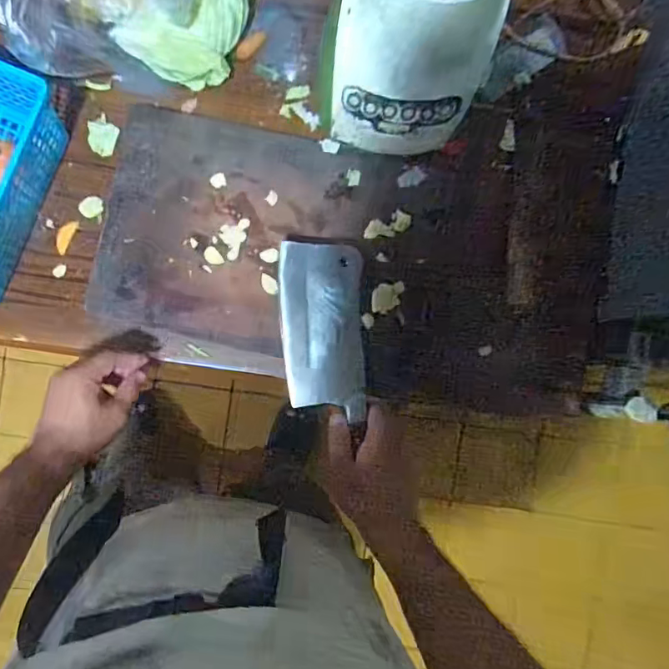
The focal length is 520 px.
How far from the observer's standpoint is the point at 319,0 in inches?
24.31

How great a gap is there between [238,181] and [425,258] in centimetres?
22.5

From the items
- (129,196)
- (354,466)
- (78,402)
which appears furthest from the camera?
(129,196)

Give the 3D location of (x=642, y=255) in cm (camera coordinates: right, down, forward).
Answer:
(31.6, -8.1, 62.9)

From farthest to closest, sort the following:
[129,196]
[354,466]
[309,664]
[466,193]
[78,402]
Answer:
[466,193] → [129,196] → [354,466] → [78,402] → [309,664]

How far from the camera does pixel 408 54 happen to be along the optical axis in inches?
19.95

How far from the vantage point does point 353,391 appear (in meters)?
0.540

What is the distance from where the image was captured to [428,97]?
0.539m

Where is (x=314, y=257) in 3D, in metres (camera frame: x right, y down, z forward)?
(-0.027, -0.079, 0.551)

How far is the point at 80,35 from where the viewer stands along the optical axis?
1.715ft

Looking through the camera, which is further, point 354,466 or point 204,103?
point 204,103

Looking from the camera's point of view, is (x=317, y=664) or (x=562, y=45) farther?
(x=562, y=45)

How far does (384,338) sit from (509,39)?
360mm

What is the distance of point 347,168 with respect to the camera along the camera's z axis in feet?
1.998

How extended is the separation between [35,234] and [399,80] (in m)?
0.419

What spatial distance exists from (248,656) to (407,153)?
20.00 inches

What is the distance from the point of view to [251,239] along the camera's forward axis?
1.905 ft

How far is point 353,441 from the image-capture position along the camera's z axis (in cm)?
52.2

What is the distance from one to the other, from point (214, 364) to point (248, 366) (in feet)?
0.129

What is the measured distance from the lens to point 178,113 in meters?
0.576

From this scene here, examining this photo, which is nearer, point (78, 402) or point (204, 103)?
point (78, 402)

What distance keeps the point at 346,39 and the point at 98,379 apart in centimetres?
39.2

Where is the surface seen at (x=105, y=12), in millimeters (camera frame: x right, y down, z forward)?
(-255, -354, 553)
